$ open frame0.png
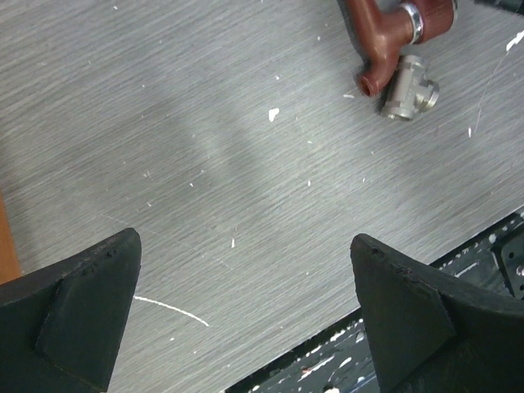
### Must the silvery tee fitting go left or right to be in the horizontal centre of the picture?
Left.

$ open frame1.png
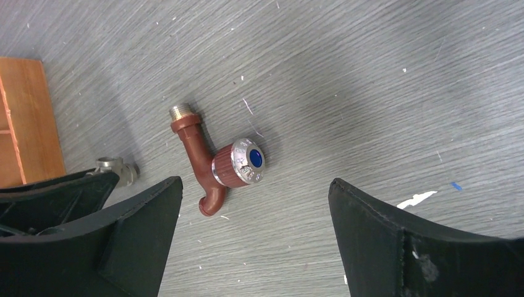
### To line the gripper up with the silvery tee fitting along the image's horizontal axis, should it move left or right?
Left.

